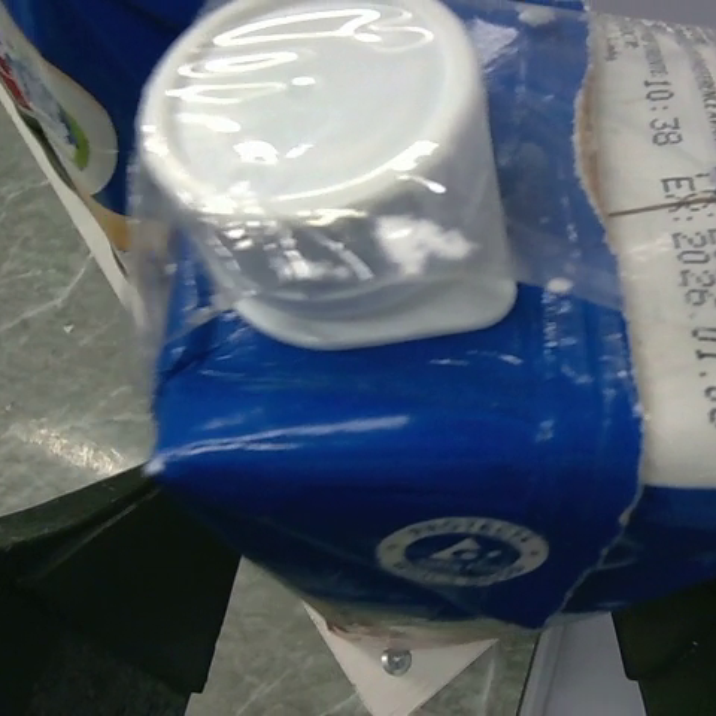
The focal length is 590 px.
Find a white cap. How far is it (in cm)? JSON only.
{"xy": [318, 145], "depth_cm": 5.6}
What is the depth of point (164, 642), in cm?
9.9
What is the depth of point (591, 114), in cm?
6.6
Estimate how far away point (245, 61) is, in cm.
6.1
